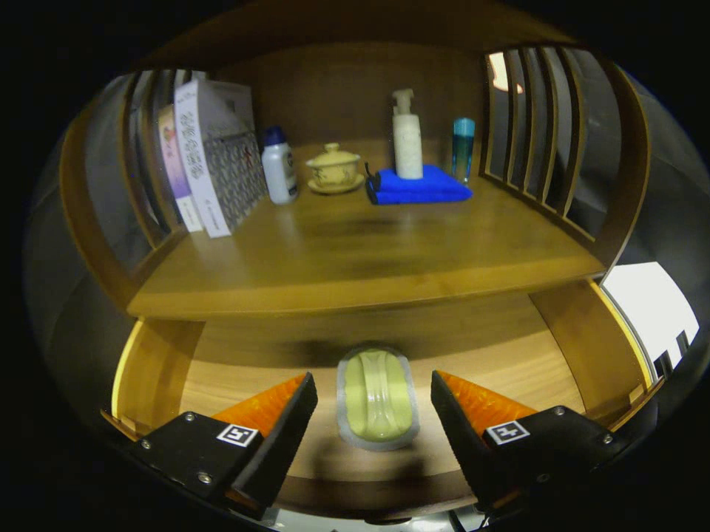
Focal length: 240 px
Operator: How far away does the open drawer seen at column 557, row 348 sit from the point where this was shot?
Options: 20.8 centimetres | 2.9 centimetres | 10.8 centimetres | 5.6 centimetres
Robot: 20.8 centimetres
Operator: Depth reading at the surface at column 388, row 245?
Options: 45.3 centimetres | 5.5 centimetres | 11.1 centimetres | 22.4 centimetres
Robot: 22.4 centimetres
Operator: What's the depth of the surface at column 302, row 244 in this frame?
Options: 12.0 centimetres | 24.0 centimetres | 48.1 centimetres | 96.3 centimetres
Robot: 24.0 centimetres
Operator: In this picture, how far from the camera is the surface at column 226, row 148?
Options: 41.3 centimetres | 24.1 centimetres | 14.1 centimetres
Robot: 24.1 centimetres
